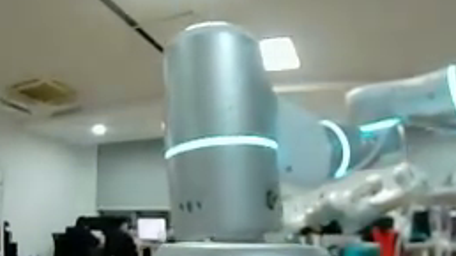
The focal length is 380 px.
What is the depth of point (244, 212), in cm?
29.3
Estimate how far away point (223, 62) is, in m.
0.302
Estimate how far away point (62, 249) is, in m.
5.231
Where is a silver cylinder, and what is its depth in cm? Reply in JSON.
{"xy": [221, 135], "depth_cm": 29.4}
